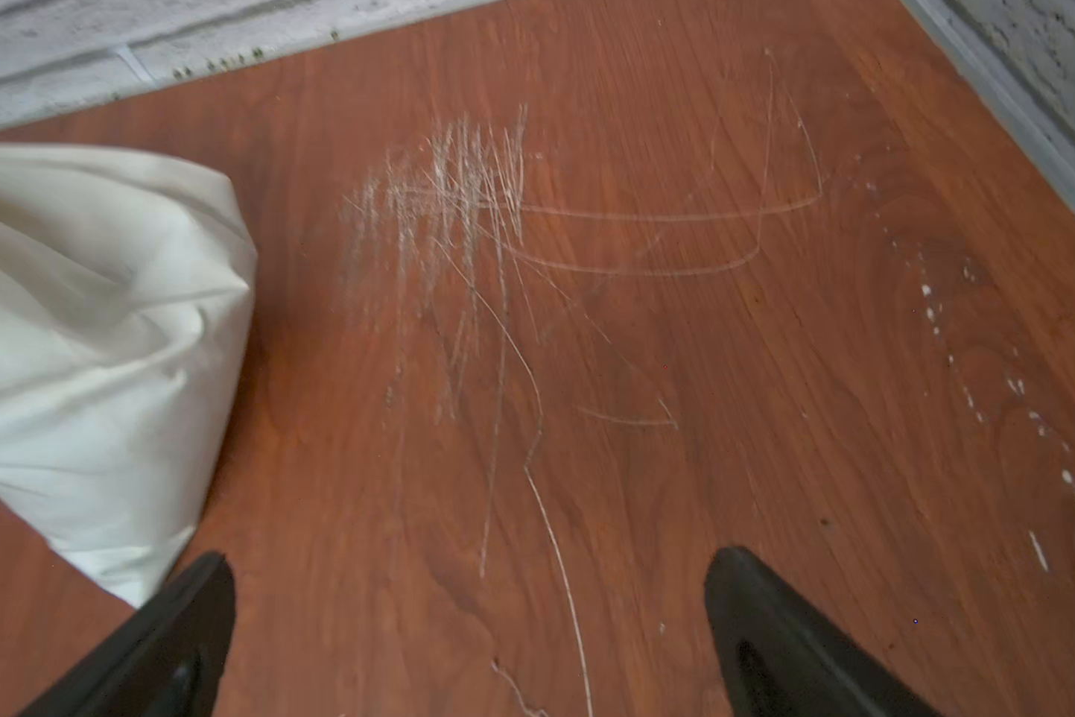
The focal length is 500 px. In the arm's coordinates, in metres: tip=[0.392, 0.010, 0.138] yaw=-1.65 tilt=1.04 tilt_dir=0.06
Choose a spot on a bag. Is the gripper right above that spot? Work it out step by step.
Bag: pixel (17, 335)
Where the gripper would land: (546, 607)
Error right in the image: about -0.178 m
Error up in the image: about 0.075 m
Image right, in the arm's axes = (cos(yaw), sin(yaw)) = (cos(-1.65), sin(-1.65)) = (-0.079, -0.997)
Image up, in the arm's axes = (-sin(yaw), cos(yaw)) = (0.997, -0.079)
Move = error right * image right + error up * image up = -0.178 * (-0.079, -0.997) + 0.075 * (0.997, -0.079) = (0.089, 0.172) m
New position = tip + move = (0.392, 0.010) + (0.089, 0.172) = (0.481, 0.182) m
Length of the move = sqrt(0.089^2 + 0.172^2) = 0.194 m
Lined up (within 0.02 m)? 0.194 >= 0.02, so no
